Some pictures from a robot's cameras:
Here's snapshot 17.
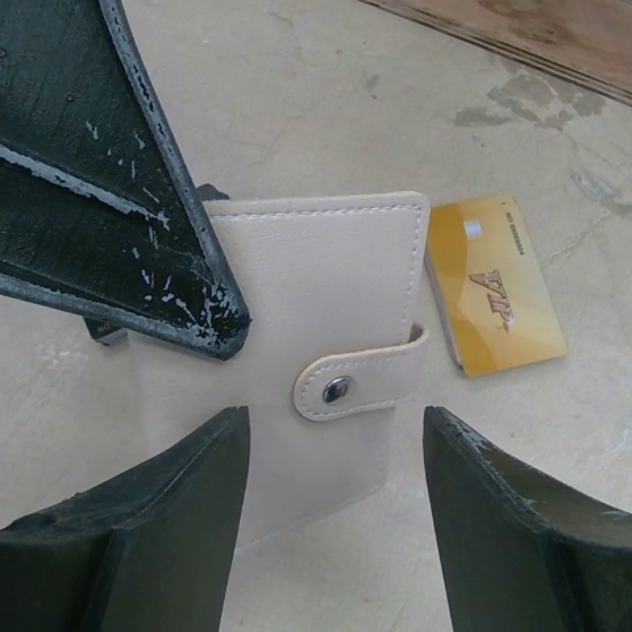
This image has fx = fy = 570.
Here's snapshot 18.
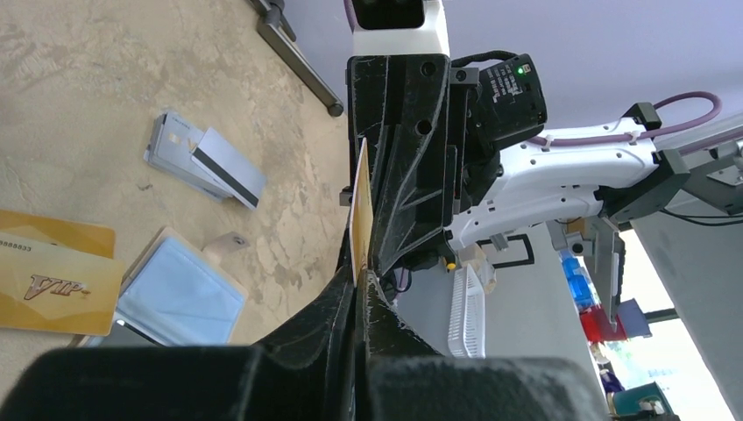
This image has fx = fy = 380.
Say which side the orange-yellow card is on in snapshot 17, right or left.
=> right
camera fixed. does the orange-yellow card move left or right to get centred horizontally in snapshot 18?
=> right
